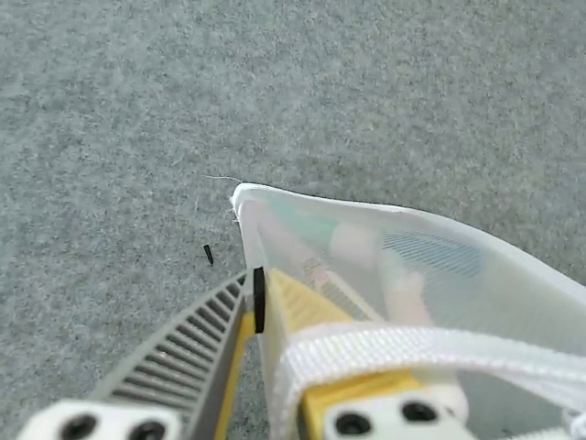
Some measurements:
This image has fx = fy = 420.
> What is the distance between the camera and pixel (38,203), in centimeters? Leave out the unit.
22.7
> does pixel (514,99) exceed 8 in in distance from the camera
Yes
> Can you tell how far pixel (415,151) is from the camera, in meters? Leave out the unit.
0.332
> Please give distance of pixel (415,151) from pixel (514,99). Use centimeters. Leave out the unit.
13.7
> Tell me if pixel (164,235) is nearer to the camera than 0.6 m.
Yes
